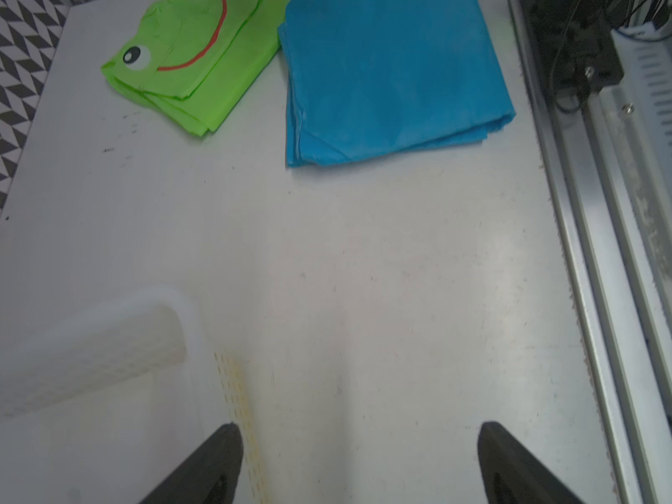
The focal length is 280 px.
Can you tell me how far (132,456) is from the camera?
261 mm

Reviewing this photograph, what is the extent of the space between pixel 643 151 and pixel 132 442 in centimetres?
53.9

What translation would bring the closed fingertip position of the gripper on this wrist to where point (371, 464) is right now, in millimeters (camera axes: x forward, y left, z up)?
(135, -30, -111)

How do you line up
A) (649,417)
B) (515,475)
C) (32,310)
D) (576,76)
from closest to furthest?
1. (515,475)
2. (649,417)
3. (576,76)
4. (32,310)

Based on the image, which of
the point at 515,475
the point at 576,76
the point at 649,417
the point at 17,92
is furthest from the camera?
the point at 17,92

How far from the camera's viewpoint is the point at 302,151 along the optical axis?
29.1 cm

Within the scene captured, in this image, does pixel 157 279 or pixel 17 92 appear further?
pixel 17 92

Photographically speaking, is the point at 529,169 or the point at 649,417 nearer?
the point at 649,417

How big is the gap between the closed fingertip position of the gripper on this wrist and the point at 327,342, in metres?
0.169

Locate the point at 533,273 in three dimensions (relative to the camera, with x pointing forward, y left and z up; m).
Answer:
(0.250, -0.173, -0.018)

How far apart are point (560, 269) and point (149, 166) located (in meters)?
0.463

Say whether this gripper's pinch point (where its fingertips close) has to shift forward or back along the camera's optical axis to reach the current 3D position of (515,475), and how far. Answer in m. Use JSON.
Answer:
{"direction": "back", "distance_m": 0.026}

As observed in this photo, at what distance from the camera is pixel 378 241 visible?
0.280m

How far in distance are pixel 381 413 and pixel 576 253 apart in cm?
21.2

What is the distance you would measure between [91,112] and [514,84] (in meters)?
0.555

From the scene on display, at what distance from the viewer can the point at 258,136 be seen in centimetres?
34.1

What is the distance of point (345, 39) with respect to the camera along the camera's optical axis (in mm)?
334

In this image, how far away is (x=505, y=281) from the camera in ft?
0.825

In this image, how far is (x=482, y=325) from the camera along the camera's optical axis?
24.5 cm

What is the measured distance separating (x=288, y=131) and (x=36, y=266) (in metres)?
0.355

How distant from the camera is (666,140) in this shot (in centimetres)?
25.9

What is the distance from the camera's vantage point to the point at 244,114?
355 mm

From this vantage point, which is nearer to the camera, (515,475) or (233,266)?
(515,475)

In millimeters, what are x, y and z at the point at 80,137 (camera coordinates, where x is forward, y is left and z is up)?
(402, 366, 153)

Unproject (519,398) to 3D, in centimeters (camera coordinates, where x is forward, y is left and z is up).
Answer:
(22.5, -14.7, -11.0)

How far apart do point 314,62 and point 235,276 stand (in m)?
0.244

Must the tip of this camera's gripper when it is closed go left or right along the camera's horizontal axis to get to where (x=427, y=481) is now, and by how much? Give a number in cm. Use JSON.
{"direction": "right", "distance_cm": 7.3}
